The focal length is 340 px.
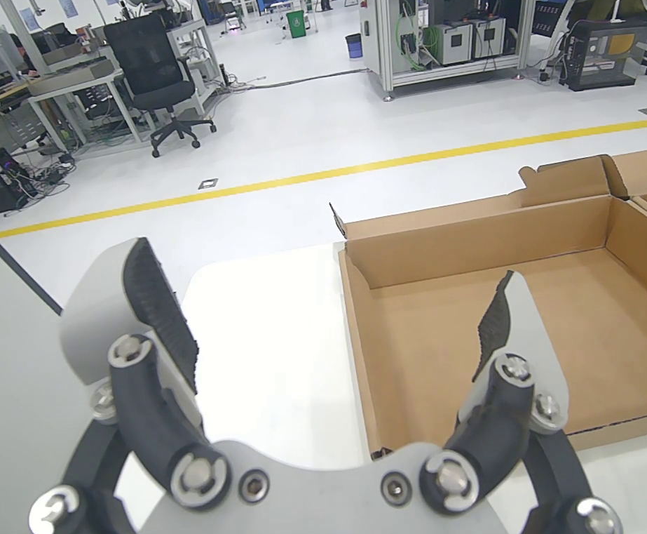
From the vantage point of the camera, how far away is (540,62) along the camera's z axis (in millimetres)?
2833

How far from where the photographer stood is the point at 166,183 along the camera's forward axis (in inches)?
97.84

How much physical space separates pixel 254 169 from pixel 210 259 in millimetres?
938

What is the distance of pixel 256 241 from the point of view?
1.769 metres

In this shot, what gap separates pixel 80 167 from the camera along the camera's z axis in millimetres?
3117

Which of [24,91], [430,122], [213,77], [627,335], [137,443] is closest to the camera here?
[137,443]

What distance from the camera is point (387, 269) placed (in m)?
0.400

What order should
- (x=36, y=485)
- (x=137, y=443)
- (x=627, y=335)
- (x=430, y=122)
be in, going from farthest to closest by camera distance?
(x=430, y=122), (x=36, y=485), (x=627, y=335), (x=137, y=443)

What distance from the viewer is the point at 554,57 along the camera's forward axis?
273.3cm

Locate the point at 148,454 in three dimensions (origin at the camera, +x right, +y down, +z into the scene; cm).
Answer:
(-3.6, 3.8, 6.8)

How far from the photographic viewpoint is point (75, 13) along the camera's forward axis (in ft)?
11.960

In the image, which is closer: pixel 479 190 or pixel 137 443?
pixel 137 443

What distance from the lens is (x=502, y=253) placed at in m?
0.392

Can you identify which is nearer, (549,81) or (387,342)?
(387,342)

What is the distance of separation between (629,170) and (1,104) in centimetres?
459.3

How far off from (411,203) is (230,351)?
1.571m

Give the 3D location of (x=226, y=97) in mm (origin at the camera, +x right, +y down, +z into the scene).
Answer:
(-1165, -2040, 3920)

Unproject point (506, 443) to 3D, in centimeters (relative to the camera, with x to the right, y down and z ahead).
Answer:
(3.8, 3.6, 6.9)

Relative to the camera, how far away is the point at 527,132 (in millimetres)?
2115

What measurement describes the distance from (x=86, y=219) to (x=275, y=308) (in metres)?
2.490

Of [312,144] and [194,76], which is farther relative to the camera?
[194,76]

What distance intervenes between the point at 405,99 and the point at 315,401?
307.2 cm

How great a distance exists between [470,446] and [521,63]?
3655 millimetres
